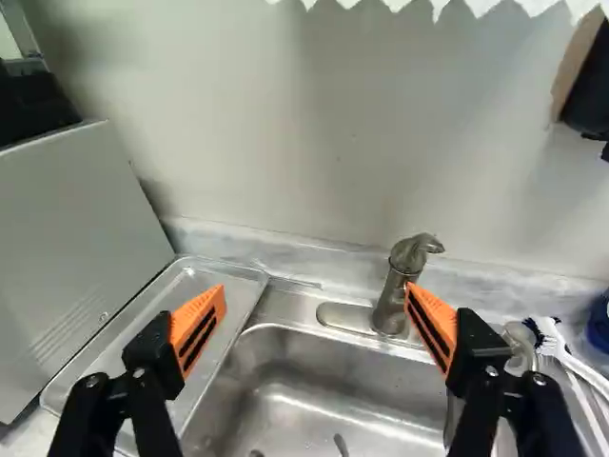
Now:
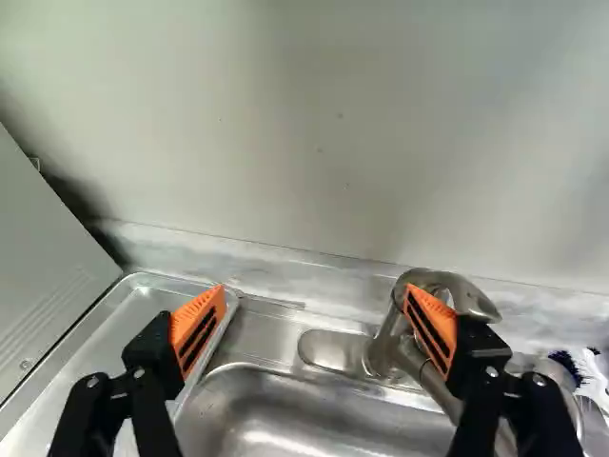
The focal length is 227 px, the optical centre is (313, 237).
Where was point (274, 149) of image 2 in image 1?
[305, 159]
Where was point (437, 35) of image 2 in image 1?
[414, 89]
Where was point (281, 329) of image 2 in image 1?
[301, 302]
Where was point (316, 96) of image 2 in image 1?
[337, 124]
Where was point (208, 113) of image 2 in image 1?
[261, 134]
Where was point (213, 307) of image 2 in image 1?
on the gripper
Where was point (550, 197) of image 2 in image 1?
[501, 193]
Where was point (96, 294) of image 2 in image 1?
[155, 270]
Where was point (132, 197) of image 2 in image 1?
[190, 195]
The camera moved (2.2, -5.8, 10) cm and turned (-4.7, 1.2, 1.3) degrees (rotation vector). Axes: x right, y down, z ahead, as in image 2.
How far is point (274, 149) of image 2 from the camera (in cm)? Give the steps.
Match in image 1: (305, 159)
Lens distortion: small
Corrected for the turn = (305, 159) rotated by (4.7, -1.2, -1.3) degrees = (298, 138)
Shift in x = 298 − 274 = 24 px
Pixels from centre = 298 − 313 = -15 px
Depth = (focal length × move right − pixels from centre × move ahead) ÷ shift = (227 × 2.2 − (-15) × 10) ÷ 24 = (499.4 − (-150)) ÷ 24 = 649.4 ÷ 24 = 27.1 cm
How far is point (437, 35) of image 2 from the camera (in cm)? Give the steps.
Match in image 1: (414, 89)
Lens distortion: small
Corrected for the turn = (414, 89) rotated by (4.7, -1.2, -1.3) degrees = (410, 60)
Shift in x = 410 − 437 = -27 px
Pixels from centre = 410 − 313 = 97 px
Depth = (focal length × move right − pixels from centre × move ahead) ÷ shift = (227 × 2.2 − 97 × 10) ÷ (-27) = (499.4 − 970) ÷ (-27) = -470.6 ÷ (-27) = 17.4 cm
